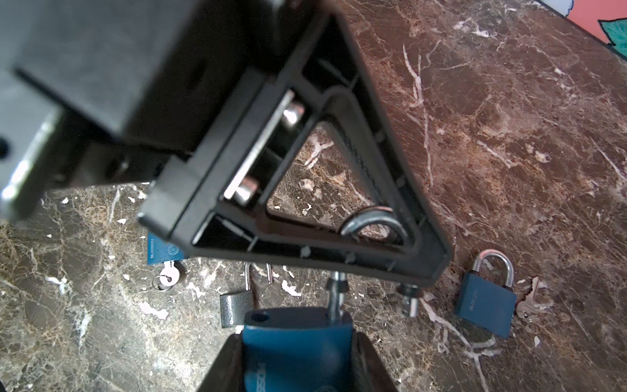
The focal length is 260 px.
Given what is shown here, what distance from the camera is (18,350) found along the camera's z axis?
227mm

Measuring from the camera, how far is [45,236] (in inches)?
9.99

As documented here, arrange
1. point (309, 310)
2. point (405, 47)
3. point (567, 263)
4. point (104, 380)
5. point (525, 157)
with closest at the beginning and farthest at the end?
1. point (309, 310)
2. point (104, 380)
3. point (567, 263)
4. point (525, 157)
5. point (405, 47)

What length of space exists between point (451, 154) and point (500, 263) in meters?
0.115

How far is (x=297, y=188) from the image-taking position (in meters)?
0.282

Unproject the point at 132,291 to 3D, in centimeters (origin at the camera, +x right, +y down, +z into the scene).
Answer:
(-18.0, 8.9, 24.7)

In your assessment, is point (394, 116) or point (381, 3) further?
point (381, 3)

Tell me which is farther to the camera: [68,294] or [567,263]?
[567,263]

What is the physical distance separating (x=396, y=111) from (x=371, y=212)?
10.18 inches

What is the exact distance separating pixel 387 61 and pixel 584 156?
23.4 cm

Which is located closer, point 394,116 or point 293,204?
point 293,204

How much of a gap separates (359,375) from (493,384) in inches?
10.14

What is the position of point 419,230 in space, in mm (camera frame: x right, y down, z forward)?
(32, 10, 84)

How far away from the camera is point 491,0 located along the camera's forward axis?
35.9cm

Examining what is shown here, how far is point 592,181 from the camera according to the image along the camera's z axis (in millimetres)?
304

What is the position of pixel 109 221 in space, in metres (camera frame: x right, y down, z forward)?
(-0.218, 0.025, 0.262)

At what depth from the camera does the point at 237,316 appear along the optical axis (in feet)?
0.773

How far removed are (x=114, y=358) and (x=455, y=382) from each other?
316 millimetres

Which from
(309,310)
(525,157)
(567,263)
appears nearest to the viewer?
(309,310)

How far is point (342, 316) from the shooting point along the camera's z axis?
0.092m

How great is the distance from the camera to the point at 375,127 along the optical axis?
0.236 ft

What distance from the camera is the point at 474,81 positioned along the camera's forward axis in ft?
1.076

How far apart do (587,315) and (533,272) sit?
0.183 ft
